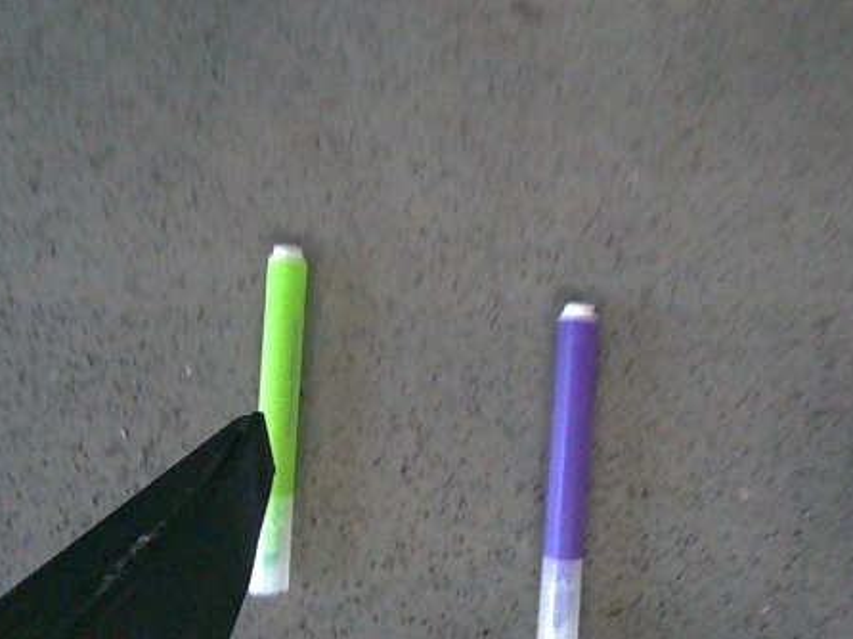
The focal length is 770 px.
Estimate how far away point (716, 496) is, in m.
0.296
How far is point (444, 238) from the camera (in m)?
0.308
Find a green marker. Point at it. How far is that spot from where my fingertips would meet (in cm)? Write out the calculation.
Where the fingertips would meet: pixel (569, 445), depth: about 10.2 cm
Green marker: pixel (287, 264), depth: about 29.5 cm
Forward = object depth - fingertip depth = 29.5 - 10.2 = 19.3 cm
Right of the fingertips: about -9.2 cm
Down from the fingertips: about -2.9 cm
Total distance = sqrt(forward^2 + right^2 + down^2) = sqrt(19.3^2 + (-9.2)^2 + (-2.9)^2) = 21.6 cm
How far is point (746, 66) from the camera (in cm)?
32.1
